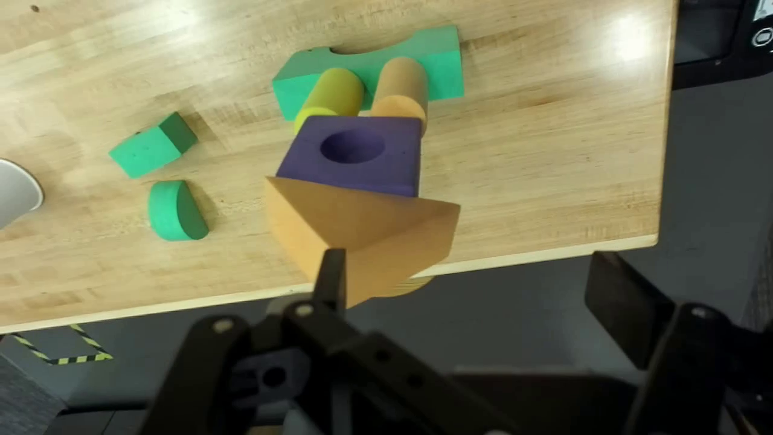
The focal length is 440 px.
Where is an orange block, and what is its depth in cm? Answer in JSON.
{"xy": [393, 230], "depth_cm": 20.5}
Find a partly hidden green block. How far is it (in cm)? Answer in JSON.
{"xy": [157, 145], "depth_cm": 45.1}
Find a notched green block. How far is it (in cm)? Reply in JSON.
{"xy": [430, 47], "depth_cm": 34.6}
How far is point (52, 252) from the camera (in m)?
0.621
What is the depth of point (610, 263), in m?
0.146
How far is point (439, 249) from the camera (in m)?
0.231
